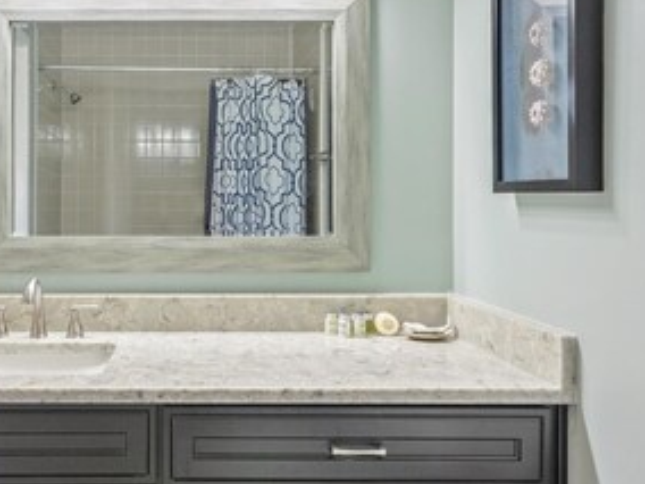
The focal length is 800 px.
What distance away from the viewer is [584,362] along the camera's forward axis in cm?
173

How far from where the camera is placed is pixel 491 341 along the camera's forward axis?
210 centimetres

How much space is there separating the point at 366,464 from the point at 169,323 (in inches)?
29.9

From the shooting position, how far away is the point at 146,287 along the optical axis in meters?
2.25

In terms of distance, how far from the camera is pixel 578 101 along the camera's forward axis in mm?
1609

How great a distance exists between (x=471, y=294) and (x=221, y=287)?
26.7 inches

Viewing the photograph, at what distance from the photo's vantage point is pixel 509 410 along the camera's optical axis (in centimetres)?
177

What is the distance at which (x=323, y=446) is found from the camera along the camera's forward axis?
171 centimetres

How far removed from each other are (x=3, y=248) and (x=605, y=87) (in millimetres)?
1556

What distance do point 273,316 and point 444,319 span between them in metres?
0.48

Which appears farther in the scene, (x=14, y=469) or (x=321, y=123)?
(x=321, y=123)

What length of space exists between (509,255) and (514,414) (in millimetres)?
422

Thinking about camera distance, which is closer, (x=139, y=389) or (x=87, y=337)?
(x=139, y=389)

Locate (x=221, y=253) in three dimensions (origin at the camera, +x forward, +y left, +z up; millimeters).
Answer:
(2273, 291, -32)

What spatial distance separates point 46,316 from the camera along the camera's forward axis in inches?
85.1

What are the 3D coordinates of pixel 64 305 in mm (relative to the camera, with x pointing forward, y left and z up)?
(2180, 720, -180)

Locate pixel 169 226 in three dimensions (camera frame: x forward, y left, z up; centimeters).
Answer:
(224, 44, 4)

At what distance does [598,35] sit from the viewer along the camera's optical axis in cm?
159

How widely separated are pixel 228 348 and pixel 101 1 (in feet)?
3.35

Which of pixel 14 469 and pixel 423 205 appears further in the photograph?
pixel 423 205

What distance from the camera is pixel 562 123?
1.67m
